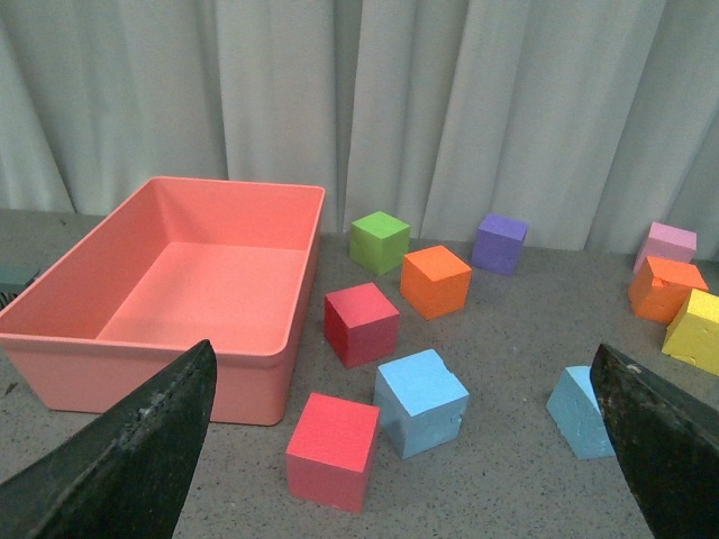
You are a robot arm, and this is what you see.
Depth reading at point x=245, y=407 in mm? Digits only.

387

970 millimeters — is point x=455, y=63 closer than that to the camera? Yes or no?

Yes.

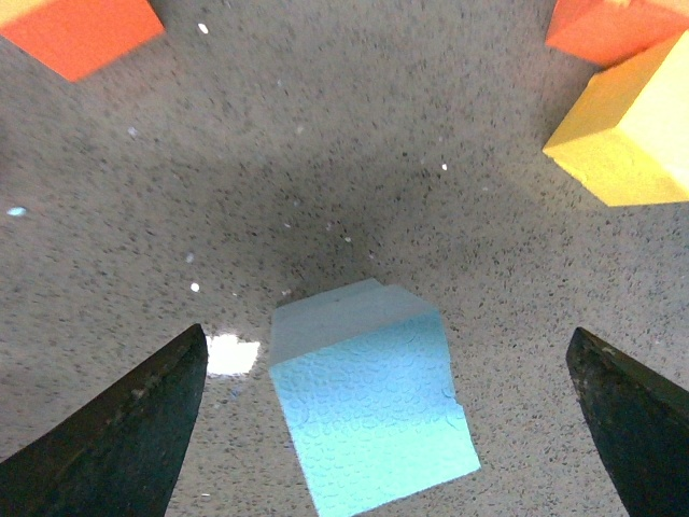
Depth reading at point x=581, y=362 in mm? Digits only.

94

68 millimeters — is point x=305, y=369 closer than that to the camera? Yes or no?

No.

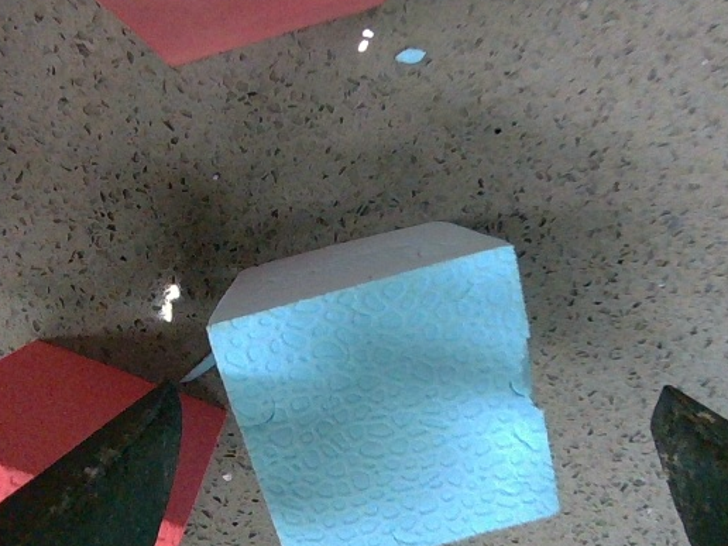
Depth reading at point x=707, y=301 in mm? Digits only.

174

72 millimeters — is point x=618, y=165 closer than that to the camera? Yes or no?

No.

